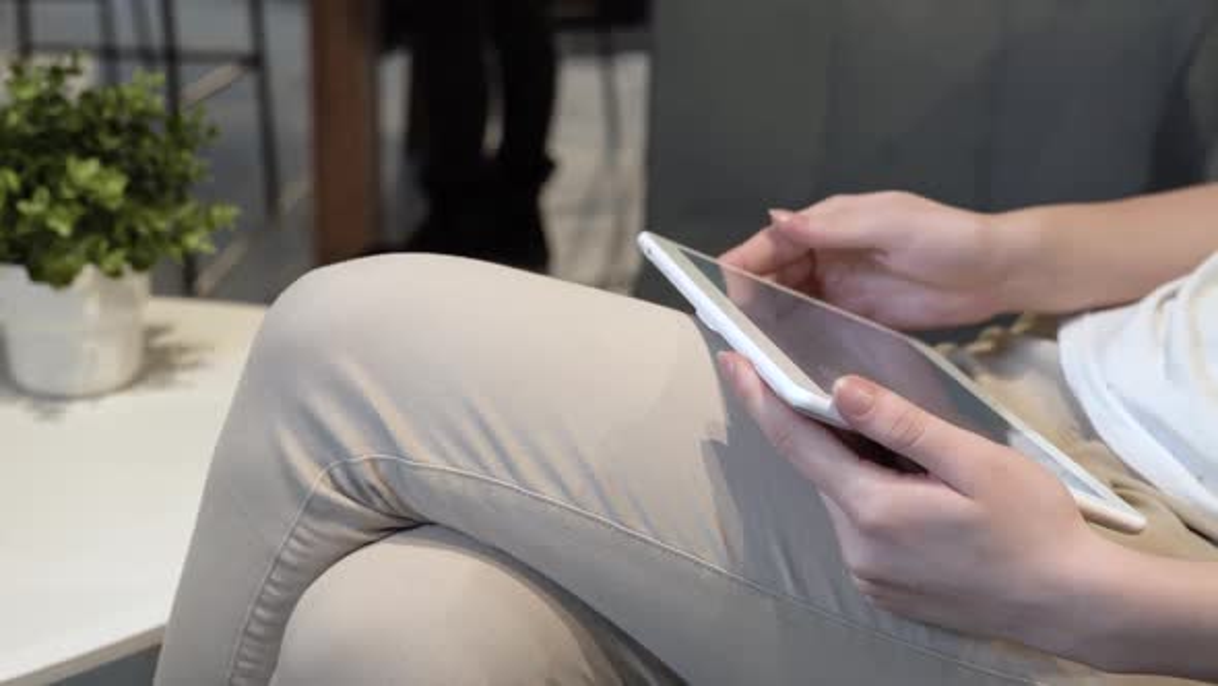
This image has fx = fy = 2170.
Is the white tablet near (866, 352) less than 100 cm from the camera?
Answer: yes
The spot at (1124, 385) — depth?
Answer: ~83 cm
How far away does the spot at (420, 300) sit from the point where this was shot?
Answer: ~80 cm
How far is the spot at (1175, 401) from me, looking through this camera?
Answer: ~80 cm
